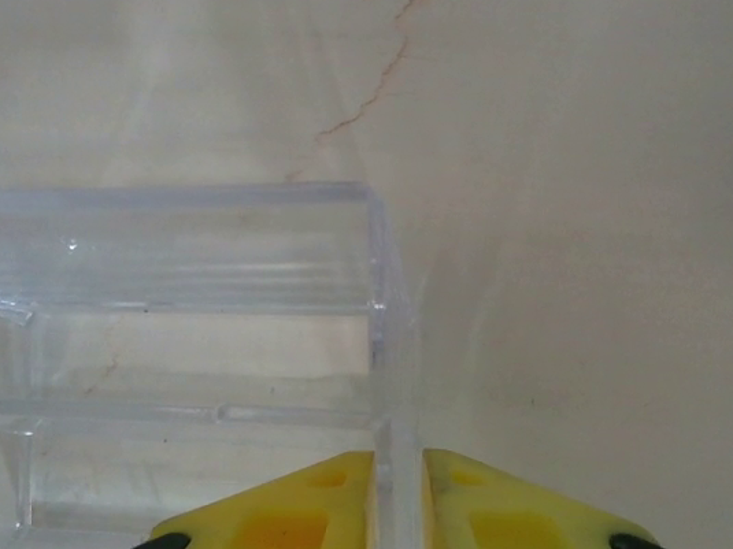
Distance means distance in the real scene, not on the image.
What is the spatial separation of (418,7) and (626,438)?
115mm

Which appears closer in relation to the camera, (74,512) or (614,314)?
(614,314)

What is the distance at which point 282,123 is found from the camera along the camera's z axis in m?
0.135

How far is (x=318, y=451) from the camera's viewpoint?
0.439 feet

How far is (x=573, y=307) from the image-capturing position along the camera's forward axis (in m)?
0.125

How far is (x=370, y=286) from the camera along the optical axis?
0.132 m

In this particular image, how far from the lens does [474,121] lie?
128mm

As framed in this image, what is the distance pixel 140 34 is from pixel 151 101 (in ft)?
0.058

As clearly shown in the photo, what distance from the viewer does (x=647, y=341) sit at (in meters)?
0.122

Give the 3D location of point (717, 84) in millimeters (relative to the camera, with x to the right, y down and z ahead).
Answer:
(81, -44, 120)

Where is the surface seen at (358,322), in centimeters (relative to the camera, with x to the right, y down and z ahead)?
(-0.2, 1.2, 13.2)

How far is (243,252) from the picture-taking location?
13.6 cm

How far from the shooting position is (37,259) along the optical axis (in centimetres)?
14.3

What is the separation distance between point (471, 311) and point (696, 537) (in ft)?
0.245

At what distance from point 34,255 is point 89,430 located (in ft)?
0.157

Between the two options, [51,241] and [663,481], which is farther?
[51,241]

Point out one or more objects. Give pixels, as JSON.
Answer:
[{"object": "transparent plastic tray", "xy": [176, 367]}]
